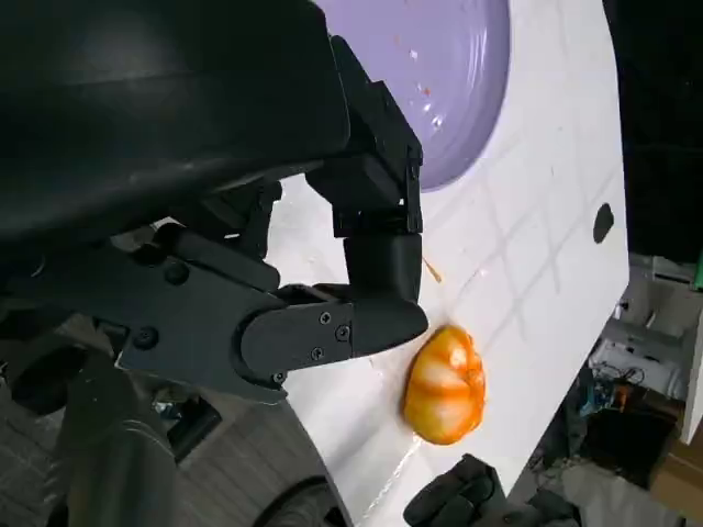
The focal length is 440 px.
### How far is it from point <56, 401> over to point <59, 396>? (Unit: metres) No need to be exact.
about 0.01m

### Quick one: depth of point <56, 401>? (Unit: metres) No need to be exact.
about 0.73m

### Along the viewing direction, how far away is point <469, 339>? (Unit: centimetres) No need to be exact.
about 40cm

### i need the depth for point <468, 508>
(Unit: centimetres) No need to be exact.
about 27cm

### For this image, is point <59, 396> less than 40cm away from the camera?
no

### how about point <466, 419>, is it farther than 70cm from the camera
no

